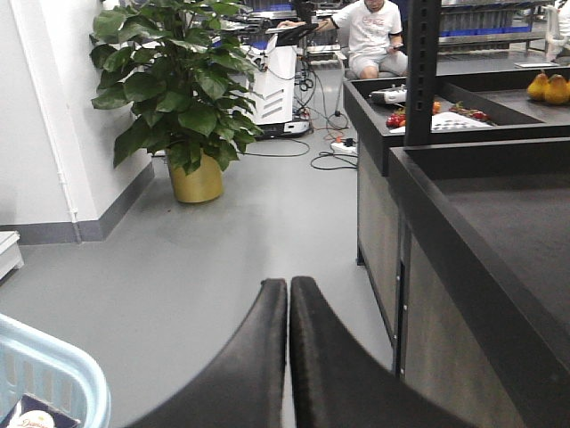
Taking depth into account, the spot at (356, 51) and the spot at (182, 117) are 199 cm apart.
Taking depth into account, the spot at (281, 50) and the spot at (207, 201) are 143 cm apart.
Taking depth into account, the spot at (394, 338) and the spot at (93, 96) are 172 cm apart.
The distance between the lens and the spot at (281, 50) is 331 cm.
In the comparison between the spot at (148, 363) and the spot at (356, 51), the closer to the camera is the spot at (148, 363).
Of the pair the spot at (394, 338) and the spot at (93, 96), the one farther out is the spot at (93, 96).
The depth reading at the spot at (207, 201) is 255 cm.
